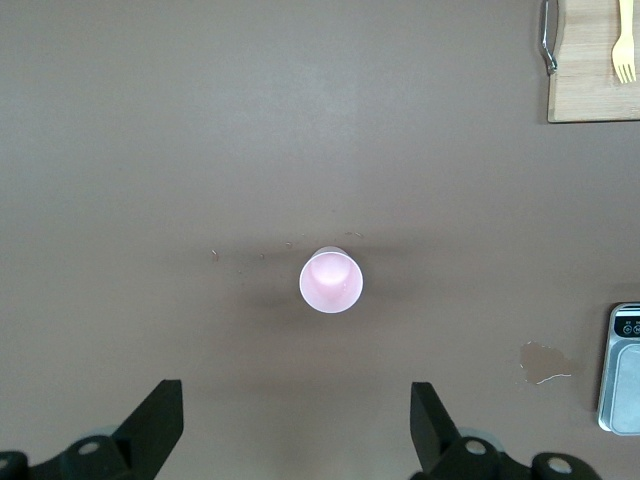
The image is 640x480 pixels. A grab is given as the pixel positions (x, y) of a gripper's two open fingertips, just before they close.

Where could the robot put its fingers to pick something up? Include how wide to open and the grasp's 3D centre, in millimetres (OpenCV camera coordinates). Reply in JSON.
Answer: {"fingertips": [[296, 283], [365, 277]], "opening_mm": 90, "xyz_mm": [10, 46, 500]}

